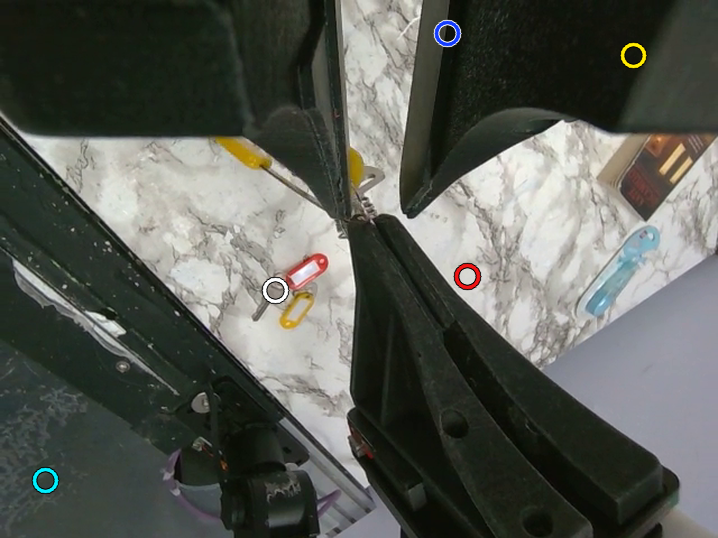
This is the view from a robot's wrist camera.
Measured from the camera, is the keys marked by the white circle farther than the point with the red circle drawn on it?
nope
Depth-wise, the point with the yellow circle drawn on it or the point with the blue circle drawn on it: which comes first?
the point with the yellow circle drawn on it
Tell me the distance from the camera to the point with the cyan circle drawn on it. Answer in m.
0.454 meters
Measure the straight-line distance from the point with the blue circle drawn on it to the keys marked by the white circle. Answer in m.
0.390 meters
